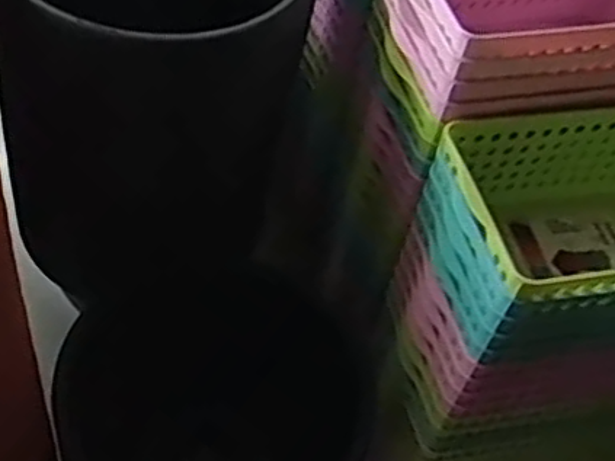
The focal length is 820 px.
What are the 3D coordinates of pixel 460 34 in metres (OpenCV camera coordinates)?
(0.113, -0.148, 0.640)

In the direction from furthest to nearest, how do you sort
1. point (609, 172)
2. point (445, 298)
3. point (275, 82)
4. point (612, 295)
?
point (275, 82), point (609, 172), point (445, 298), point (612, 295)

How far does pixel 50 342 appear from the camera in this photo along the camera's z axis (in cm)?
110.2

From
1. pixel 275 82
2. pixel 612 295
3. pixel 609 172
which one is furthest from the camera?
pixel 275 82

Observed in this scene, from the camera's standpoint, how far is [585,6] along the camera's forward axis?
0.844m

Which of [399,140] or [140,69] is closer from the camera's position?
[399,140]

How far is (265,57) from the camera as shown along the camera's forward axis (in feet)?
2.807

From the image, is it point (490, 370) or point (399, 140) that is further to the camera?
point (399, 140)

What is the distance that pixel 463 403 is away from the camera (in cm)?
72.6

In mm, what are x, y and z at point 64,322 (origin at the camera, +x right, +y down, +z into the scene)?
(-332, 125, 1097)

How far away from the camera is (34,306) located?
1085mm

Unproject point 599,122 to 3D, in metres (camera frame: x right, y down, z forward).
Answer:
(0.245, -0.091, 0.731)

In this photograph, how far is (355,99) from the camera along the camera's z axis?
0.853m

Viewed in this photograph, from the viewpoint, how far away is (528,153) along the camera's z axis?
732 millimetres

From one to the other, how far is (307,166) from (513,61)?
0.316 m

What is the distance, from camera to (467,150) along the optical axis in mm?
714

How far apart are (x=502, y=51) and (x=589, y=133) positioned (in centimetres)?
14.4

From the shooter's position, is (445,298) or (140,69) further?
(140,69)

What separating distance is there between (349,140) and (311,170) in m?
0.063

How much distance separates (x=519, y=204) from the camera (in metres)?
0.775

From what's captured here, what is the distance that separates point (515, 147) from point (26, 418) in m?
0.485

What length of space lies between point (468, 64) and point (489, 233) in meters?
0.130

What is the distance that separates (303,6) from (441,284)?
0.295 metres
